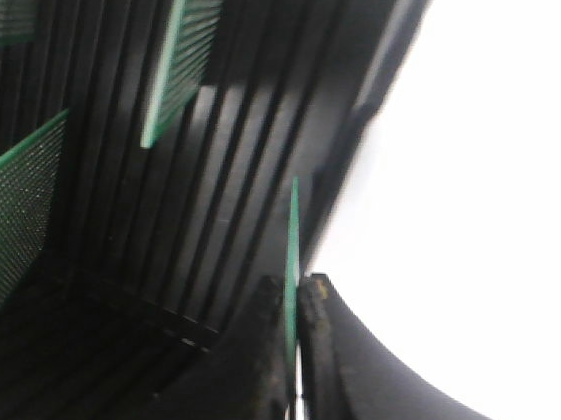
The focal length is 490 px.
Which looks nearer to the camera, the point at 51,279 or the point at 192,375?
the point at 192,375

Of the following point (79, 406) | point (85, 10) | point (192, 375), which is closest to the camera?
point (192, 375)

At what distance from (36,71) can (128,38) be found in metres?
0.04

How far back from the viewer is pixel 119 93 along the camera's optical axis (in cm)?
18.0

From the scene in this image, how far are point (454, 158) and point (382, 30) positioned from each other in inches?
2.22

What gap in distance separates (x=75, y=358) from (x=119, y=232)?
5.0 centimetres

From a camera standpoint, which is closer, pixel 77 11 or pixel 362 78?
pixel 362 78

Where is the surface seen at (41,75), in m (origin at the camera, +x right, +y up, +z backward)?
(-0.089, 0.050, -0.184)

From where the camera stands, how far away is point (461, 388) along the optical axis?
19.3cm

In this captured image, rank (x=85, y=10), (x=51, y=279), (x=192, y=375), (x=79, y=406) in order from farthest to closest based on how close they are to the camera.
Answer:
(x=51, y=279)
(x=85, y=10)
(x=79, y=406)
(x=192, y=375)

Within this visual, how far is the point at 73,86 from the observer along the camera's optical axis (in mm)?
183

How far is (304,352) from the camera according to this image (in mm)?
102

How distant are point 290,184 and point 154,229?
59 mm

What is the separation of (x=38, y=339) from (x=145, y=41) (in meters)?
0.11

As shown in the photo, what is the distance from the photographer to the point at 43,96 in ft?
0.61

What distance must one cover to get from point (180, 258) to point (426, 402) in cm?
14.1

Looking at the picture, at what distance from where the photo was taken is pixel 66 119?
185 millimetres

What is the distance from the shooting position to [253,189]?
17.6cm

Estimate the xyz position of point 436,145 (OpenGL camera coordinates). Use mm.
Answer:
(57, 23, -177)

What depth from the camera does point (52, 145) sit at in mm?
176

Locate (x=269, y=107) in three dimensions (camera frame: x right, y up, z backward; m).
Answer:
(-0.004, 0.035, -0.165)

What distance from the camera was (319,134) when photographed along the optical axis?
162mm

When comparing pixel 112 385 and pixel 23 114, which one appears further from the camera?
pixel 23 114
